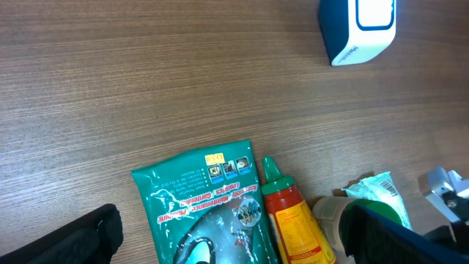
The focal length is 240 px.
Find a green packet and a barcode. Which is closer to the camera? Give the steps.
Green packet: at (199, 188), depth: about 26.3 cm
Barcode: at (386, 184), depth: about 35.3 cm
Compare the depths: 26.3 < 35.3
Answer: green packet
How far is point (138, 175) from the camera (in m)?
0.254
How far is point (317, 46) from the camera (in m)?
0.373
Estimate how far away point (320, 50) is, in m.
0.373
